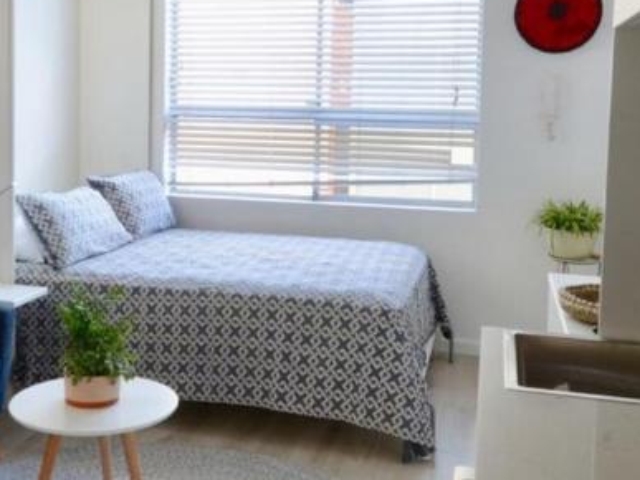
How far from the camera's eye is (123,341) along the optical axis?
8.39ft

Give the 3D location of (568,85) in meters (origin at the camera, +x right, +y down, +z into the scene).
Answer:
(1.29, -0.83, 4.71)

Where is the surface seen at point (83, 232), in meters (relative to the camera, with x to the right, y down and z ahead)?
(-1.13, -0.04, 4.08)

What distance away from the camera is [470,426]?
3.91 metres

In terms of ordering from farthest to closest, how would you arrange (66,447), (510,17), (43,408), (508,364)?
(510,17) > (66,447) > (43,408) > (508,364)

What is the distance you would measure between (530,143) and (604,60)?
56cm

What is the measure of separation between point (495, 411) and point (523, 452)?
0.18 metres

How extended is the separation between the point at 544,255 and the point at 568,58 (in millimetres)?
1051

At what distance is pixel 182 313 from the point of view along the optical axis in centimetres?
369

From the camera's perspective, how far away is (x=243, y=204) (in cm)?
510

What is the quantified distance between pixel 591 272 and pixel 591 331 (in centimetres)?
246

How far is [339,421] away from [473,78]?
6.86ft

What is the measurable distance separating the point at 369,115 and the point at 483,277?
1087 mm

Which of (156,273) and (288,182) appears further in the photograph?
(288,182)

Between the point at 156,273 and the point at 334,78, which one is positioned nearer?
the point at 156,273

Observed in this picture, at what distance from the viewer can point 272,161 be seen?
514 centimetres

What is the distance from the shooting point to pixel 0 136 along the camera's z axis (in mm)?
3611

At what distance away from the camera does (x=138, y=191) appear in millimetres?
4736

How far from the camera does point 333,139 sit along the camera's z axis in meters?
5.06

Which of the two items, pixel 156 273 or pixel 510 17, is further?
pixel 510 17

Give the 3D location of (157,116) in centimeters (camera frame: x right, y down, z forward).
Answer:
(-97, -74, 511)

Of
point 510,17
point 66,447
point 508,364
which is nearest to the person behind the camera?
point 508,364

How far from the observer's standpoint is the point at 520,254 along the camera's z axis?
488cm
